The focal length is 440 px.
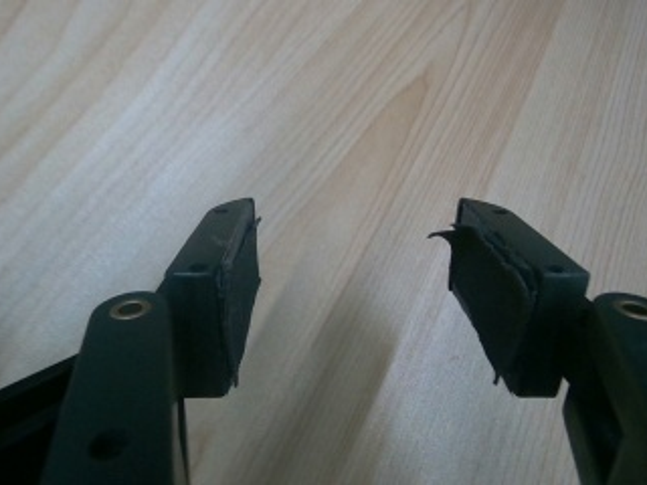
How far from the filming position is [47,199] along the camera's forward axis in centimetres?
12.2

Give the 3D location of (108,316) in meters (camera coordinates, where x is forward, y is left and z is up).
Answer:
(0.068, 0.034, -0.011)

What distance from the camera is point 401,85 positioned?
164mm

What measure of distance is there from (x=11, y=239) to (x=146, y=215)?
0.114 feet

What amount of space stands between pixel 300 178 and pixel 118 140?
5.7 centimetres

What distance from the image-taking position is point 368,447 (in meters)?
0.11

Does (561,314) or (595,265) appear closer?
(561,314)

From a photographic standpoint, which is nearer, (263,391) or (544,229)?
(263,391)

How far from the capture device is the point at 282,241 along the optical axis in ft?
0.42

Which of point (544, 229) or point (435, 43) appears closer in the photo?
point (544, 229)

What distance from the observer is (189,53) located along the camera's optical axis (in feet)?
0.50

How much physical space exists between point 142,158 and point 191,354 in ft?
0.26

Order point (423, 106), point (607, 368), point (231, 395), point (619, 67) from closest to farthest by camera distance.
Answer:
point (607, 368) → point (231, 395) → point (423, 106) → point (619, 67)

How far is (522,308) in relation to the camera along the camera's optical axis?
7.6 cm

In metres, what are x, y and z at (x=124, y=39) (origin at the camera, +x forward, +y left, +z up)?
(0.151, 0.069, 0.071)

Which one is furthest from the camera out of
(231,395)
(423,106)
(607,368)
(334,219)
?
(423,106)

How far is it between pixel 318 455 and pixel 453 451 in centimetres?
3.5

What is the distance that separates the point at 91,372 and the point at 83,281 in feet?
0.22

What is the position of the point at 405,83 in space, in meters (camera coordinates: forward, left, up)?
(0.165, -0.031, 0.060)

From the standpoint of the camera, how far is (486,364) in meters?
0.12

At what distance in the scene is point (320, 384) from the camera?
0.11 metres

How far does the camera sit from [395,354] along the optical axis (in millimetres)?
121

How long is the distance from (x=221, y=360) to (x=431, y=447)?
0.215ft
